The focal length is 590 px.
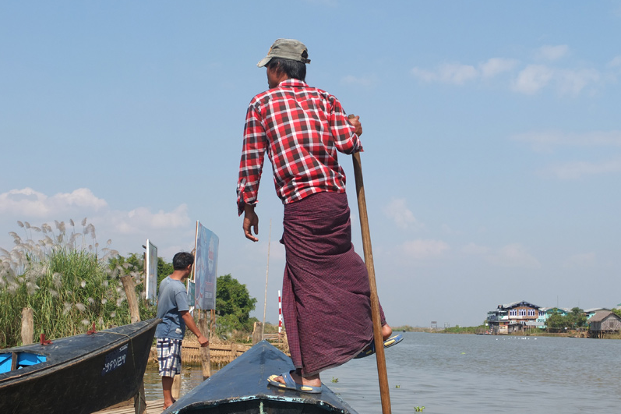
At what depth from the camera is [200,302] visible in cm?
1112

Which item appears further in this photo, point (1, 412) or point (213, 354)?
point (213, 354)

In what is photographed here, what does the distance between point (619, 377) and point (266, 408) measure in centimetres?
2041

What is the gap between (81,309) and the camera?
345 inches

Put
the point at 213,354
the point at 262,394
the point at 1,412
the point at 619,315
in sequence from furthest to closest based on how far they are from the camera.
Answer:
the point at 619,315 > the point at 213,354 > the point at 1,412 > the point at 262,394

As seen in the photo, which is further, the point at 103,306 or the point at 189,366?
the point at 189,366

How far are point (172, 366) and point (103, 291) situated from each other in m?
4.23

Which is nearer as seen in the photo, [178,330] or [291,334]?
[291,334]

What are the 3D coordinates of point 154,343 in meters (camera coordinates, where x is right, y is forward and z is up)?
(-3.55, 13.33, -3.10)

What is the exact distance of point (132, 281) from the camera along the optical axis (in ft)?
26.0

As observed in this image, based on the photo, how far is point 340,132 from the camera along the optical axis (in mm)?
3083

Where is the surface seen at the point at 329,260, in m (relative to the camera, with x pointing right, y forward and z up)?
(0.09, 2.93, -0.27)

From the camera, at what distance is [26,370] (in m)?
4.19

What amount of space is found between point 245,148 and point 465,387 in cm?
1379

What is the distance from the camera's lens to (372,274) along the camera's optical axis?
3.10 meters

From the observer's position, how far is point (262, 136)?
3.08m

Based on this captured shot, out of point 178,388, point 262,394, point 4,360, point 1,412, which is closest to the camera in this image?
point 262,394

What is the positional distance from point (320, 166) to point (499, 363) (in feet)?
83.9

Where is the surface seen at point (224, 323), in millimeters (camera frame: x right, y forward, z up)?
(-3496, 23898, -4766)

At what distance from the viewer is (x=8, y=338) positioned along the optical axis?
9144 millimetres

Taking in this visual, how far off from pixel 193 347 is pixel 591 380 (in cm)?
1245

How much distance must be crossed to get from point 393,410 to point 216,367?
6.76 meters

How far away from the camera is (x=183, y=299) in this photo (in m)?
5.64
